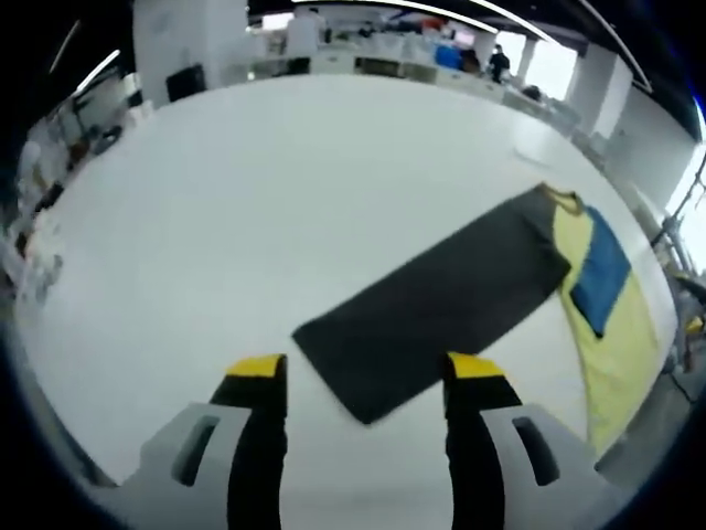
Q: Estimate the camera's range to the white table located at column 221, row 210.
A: Somewhere near 23.6 centimeters.
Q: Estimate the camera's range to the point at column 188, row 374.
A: Somewhere near 13.2 centimeters.
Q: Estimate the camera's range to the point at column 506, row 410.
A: Somewhere near 5.4 centimeters.
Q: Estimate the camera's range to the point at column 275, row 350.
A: Somewhere near 15.7 centimeters.
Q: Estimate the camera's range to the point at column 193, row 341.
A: Somewhere near 15.0 centimeters.
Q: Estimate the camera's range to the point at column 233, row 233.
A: Somewhere near 21.8 centimeters.
